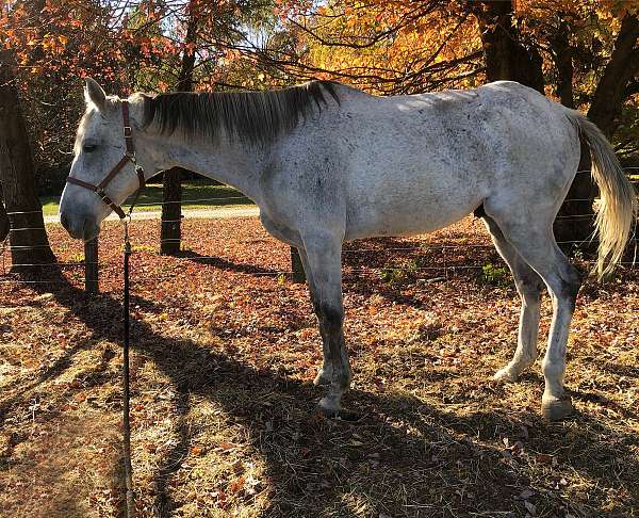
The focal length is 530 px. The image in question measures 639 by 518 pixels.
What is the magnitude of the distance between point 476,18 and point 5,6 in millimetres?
6762

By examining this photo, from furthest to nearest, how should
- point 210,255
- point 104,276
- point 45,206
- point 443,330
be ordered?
point 45,206, point 210,255, point 104,276, point 443,330

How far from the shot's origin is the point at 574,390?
4164 millimetres

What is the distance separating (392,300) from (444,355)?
2176mm

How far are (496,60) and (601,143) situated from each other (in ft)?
13.0

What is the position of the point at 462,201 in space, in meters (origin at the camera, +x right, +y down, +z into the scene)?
(1.05, -0.42, 3.86)

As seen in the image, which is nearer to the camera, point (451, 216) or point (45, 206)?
point (451, 216)

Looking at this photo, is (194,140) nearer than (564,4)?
Yes

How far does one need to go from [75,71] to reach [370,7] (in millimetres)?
6940

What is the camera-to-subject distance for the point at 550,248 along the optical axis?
12.8ft

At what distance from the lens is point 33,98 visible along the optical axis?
13734mm

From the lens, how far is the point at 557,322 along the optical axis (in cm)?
390

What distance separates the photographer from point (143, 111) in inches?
149

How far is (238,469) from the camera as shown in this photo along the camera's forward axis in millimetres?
3398

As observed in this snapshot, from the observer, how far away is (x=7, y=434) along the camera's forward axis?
4031 millimetres

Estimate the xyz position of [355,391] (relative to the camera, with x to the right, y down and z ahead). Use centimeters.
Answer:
(29, 109, 435)

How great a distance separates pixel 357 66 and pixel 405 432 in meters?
6.62

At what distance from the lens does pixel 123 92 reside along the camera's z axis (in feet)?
36.4

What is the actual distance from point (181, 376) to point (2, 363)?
2.02 m

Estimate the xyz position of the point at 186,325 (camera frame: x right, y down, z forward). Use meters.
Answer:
(-1.58, 0.79, 6.28)

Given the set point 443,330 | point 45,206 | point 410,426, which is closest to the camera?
point 410,426

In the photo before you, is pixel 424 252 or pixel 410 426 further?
pixel 424 252

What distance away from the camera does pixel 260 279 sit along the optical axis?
854cm
